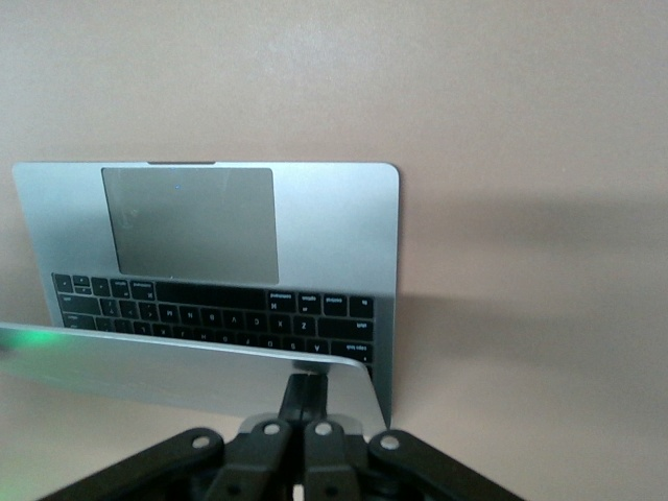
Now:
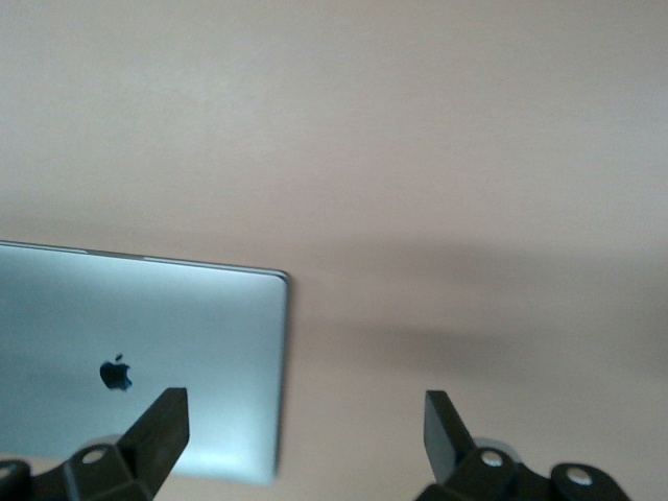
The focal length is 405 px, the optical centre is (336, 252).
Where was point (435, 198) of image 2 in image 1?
[613, 25]
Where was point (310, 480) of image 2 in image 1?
[432, 429]
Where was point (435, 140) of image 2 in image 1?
out of view
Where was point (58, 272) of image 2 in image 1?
[122, 191]
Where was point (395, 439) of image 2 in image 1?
[544, 380]
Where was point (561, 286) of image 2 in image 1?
out of view
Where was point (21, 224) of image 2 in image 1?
[78, 140]
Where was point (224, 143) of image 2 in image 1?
out of view
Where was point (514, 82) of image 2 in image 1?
out of view
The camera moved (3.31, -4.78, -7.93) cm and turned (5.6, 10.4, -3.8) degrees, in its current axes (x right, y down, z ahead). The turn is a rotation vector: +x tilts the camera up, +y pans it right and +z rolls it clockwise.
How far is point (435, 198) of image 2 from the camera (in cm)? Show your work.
In image 1: (613, 25)
Lens distortion: small
Without the rotation = (613, 25) rotated by (-5.6, -10.4, 3.8) degrees = (518, 107)
Disparity in y = 107 - 198 = -91 px
Pixels from centre = 107 - 252 = -145 px
Depth = (focal length * move down - pixels from centre * move ahead) / disparity = (405 * (-4.78) - (-145) * (-7.93)) / (-91) = (-1935.9 - 1149.85) / (-91) = -3085.75 / (-91) = 33.9 cm
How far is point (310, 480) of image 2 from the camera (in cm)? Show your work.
In image 1: (432, 429)
Lens distortion: small
Without the rotation = (432, 429) rotated by (-5.6, -10.4, 3.8) degrees = (346, 477)
Disparity in x = 346 - 310 = 36 px
Pixels from centre = 346 - 336 = 10 px
Depth = (focal length * move right - pixels from centre * move ahead) / disparity = (405 * 3.31 - 10 * (-7.93)) / 36 = (1340.55 - (-79.3)) / 36 = 1419.85 / 36 = 39.4 cm
